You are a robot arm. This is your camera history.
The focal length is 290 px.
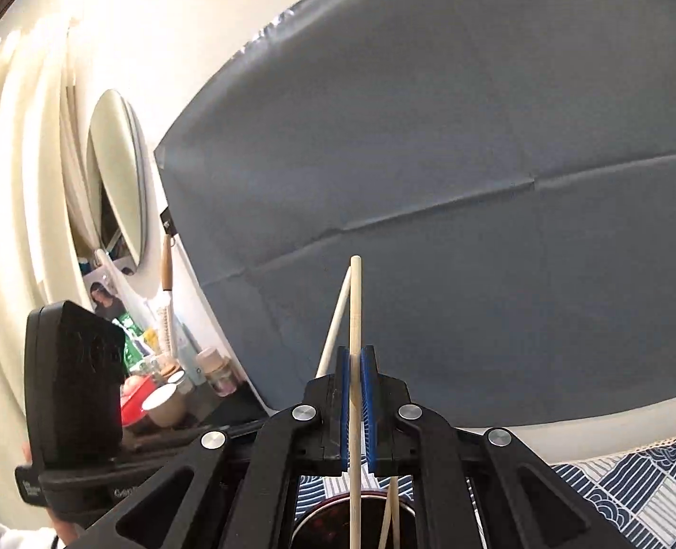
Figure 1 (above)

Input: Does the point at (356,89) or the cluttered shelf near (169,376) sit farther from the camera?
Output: The cluttered shelf near (169,376)
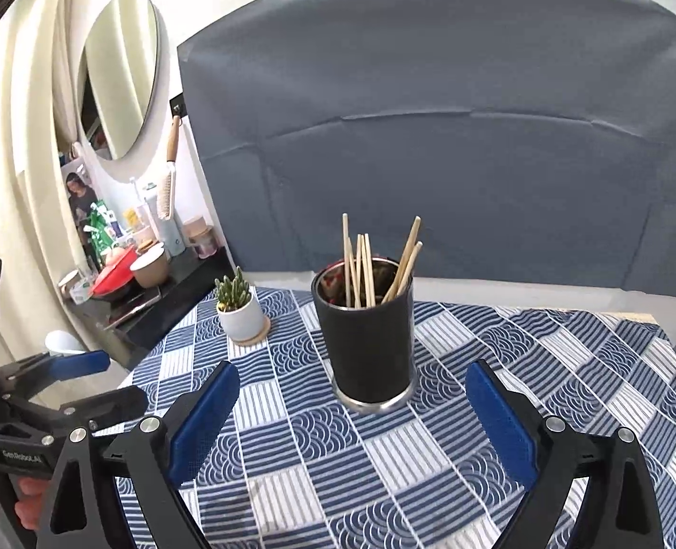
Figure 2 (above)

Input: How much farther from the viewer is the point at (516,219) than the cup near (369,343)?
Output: 0.141 meters
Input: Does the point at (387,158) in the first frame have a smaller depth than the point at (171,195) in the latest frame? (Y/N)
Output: Y
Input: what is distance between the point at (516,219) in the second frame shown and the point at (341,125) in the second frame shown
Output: 0.337 meters
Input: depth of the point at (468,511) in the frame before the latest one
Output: 0.041 meters
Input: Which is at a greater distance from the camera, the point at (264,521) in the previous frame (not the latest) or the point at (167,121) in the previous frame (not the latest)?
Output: The point at (167,121) in the previous frame (not the latest)
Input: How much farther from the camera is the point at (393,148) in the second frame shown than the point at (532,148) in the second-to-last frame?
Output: 0.248 meters
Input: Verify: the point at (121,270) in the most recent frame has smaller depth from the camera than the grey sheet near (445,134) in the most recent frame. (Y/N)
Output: N
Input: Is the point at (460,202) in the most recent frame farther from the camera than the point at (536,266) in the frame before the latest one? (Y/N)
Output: Y
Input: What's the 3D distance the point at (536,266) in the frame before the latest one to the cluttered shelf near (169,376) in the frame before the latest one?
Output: 0.813 meters
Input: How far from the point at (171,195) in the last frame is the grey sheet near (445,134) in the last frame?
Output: 0.559 meters
